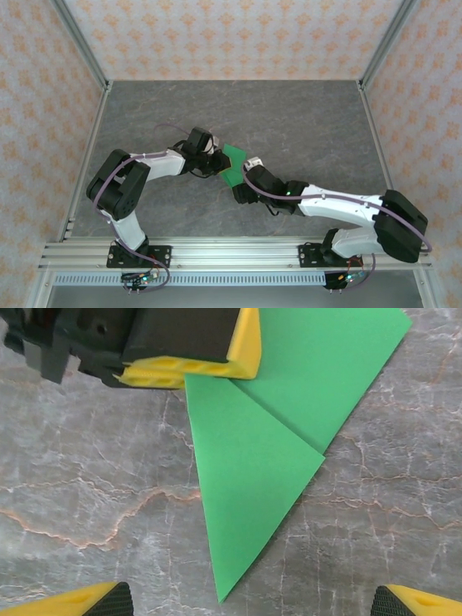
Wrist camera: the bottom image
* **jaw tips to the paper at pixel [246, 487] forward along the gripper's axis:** 78 mm
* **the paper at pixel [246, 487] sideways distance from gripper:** 3 mm to the left
